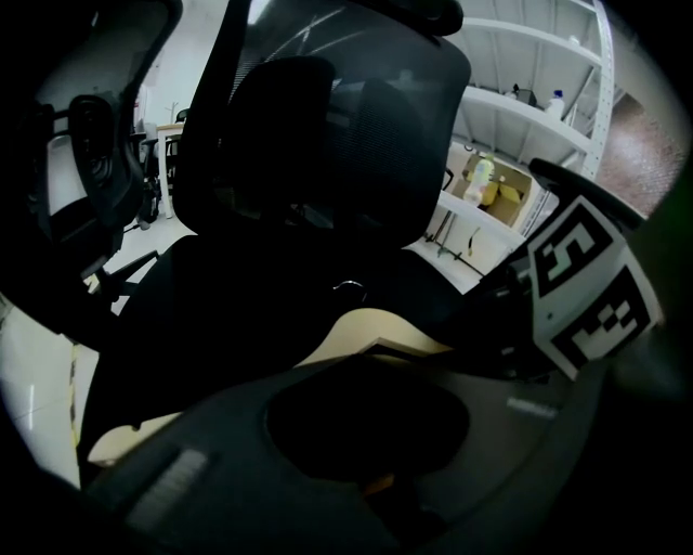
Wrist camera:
Q: Please determine whether the surface at (480, 232) is closer to the camera than the surface at (457, 246).
A: Yes.
Q: The surface at (466, 223) vs the surface at (456, 140), which is nearer the lens?
A: The surface at (456, 140).
Q: Give an estimate of the distance between the surface at (456, 140) and the surface at (457, 246).
A: 1.30 m.
